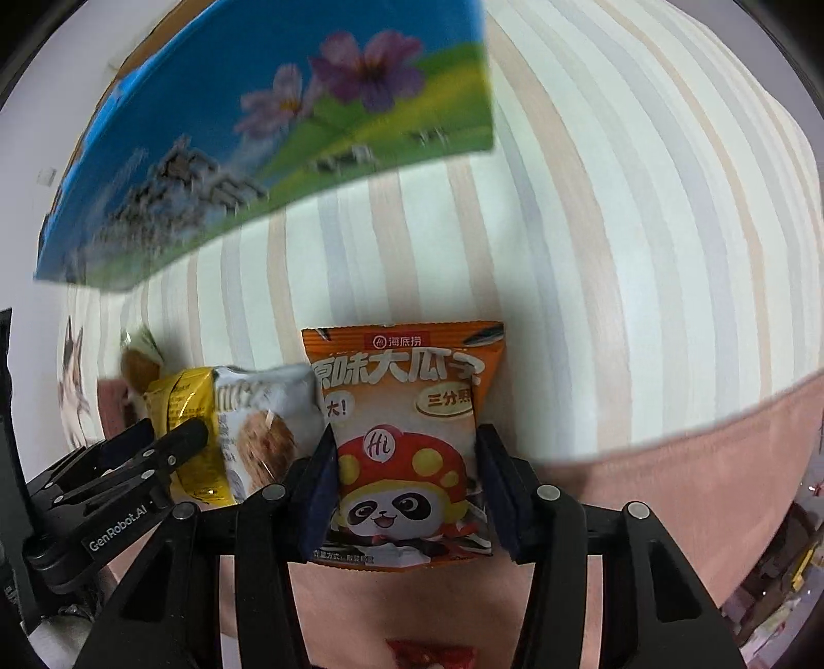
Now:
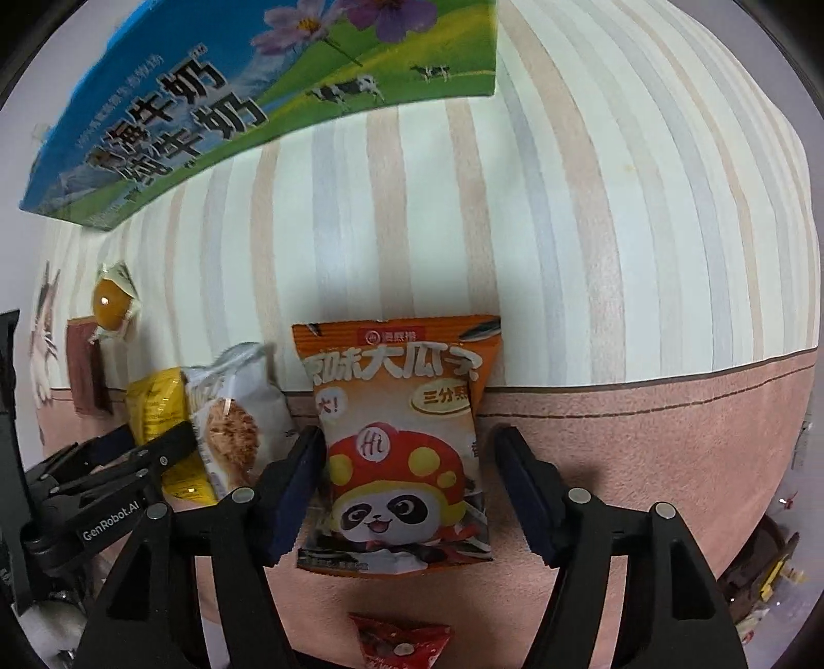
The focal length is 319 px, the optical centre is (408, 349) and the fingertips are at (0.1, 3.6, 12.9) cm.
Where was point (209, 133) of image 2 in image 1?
[213, 209]
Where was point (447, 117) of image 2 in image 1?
[447, 173]
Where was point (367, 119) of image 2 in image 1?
[369, 183]
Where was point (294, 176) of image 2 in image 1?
[304, 237]
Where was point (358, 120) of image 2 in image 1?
[360, 185]
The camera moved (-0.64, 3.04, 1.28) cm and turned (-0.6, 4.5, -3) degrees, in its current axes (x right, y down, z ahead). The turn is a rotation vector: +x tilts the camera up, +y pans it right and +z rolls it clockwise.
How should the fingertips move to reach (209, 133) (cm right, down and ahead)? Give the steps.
Match in image 1: (213, 209)
Lens distortion: too large to triangulate
Depth by eye: about 12.3 cm
Right of the camera: about -11.3 cm
Down from the camera: about -12.3 cm
Offset = (right, down, depth) - fingertips = (-11.3, -12.3, 12.3) - (0.1, 3.6, 12.9) = (-11.4, -15.9, -0.6) cm
If I closed now, would that point be between the fingertips? no
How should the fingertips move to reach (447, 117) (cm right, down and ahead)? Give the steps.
Match in image 1: (447, 173)
Lens distortion: too large to triangulate
Depth by eye: about 12.1 cm
Right of the camera: about 1.9 cm
Down from the camera: about -11.0 cm
Offset = (right, down, depth) - fingertips = (1.9, -11.0, 12.1) - (0.1, 3.6, 12.9) = (1.8, -14.6, -0.8) cm
If I closed now, would that point be between the fingertips? no
